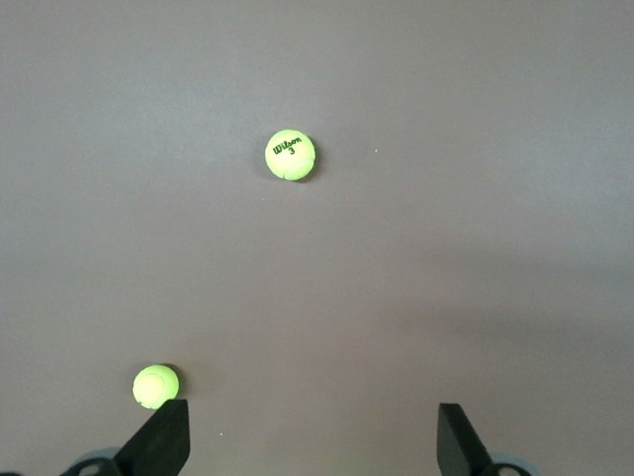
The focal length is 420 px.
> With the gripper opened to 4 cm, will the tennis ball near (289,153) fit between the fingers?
no
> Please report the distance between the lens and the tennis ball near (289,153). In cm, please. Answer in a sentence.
It's 56.4 cm away.
